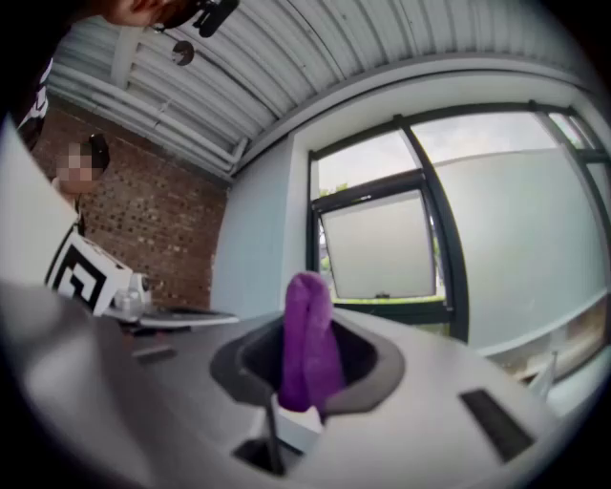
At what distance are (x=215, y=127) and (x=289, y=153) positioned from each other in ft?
3.774

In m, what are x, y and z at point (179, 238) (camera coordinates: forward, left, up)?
(1.218, 1.336, 0.032)

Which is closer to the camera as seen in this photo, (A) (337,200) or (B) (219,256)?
(A) (337,200)

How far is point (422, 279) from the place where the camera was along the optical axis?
0.844m

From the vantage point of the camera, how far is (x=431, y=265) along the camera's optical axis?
80.8 cm

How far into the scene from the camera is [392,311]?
65.7 centimetres

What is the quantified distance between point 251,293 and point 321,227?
2.469ft

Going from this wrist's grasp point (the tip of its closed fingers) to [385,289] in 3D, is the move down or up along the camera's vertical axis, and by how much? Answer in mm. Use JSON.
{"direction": "down", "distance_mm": 319}

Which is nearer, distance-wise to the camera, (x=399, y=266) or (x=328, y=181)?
(x=399, y=266)

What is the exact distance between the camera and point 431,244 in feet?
2.628

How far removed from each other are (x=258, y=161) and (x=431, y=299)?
6.979 ft

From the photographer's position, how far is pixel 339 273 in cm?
120.5

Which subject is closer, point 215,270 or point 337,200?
point 337,200

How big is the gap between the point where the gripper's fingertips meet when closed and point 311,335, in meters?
0.034

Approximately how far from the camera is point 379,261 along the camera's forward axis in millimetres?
1014

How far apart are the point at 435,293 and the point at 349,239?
2.492 feet

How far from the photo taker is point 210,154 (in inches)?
50.50

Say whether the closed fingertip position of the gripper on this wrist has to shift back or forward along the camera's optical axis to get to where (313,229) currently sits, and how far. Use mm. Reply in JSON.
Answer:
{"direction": "forward", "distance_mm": 992}

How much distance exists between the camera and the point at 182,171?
4.162 ft

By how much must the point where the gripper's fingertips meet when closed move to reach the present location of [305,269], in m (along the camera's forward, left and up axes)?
(0.929, 0.006, -0.154)

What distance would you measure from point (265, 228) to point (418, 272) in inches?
45.64

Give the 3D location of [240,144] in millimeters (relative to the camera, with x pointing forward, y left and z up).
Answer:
(1459, 818, 1170)

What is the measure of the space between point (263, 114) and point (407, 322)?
2212 millimetres

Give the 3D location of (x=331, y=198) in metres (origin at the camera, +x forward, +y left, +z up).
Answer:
(1.077, -0.185, 0.333)

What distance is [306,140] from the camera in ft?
4.185
